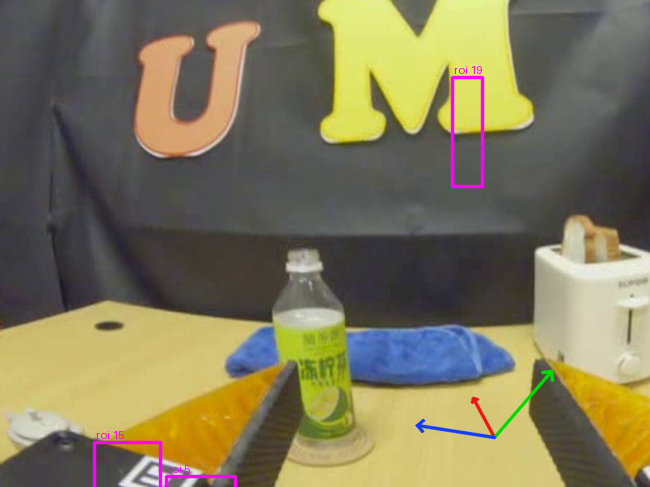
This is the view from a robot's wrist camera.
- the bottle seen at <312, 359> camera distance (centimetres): 36.6
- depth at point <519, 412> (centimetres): 41.4
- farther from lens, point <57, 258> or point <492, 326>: point <57, 258>
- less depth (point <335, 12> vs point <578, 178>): point <578, 178>
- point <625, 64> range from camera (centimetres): 52.5
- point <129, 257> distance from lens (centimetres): 98.3
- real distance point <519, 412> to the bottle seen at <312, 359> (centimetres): 22.7
